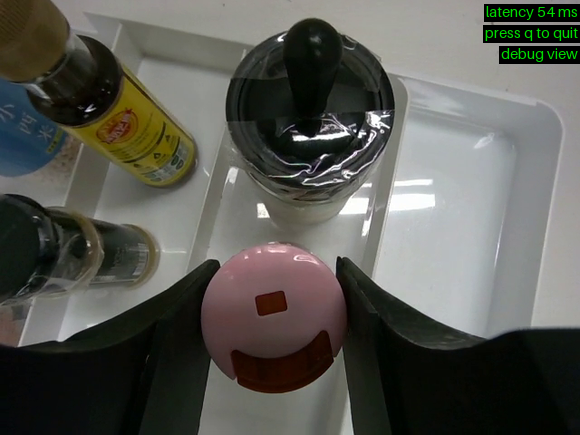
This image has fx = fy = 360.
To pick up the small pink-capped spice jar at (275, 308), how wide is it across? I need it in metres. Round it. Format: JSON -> {"answer_m": 0.05}
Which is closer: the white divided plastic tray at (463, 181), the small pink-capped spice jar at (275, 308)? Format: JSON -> {"answer": "small pink-capped spice jar"}
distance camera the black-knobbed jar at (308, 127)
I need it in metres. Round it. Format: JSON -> {"answer_m": 0.12}
